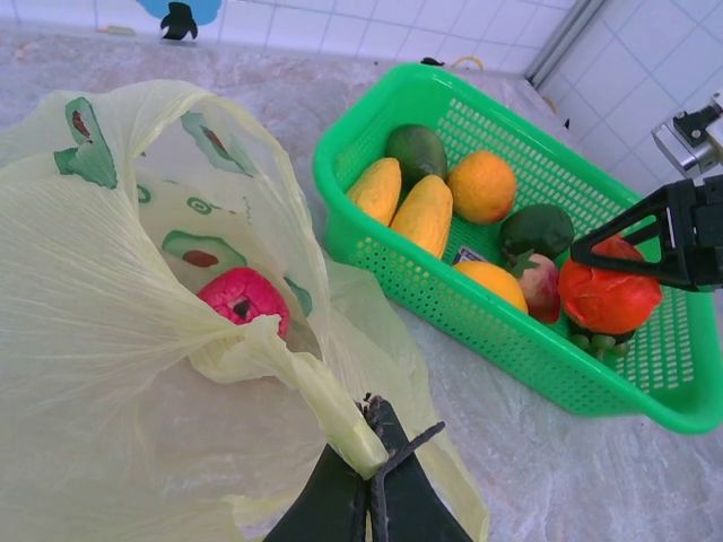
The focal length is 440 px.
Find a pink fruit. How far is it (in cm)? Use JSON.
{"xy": [536, 271], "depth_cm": 41.2}
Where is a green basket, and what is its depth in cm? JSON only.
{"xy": [669, 378], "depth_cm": 36.8}
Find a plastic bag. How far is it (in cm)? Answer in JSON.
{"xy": [159, 420], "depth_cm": 27.0}
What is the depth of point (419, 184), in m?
0.427
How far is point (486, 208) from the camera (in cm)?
45.2
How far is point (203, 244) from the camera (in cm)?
30.0
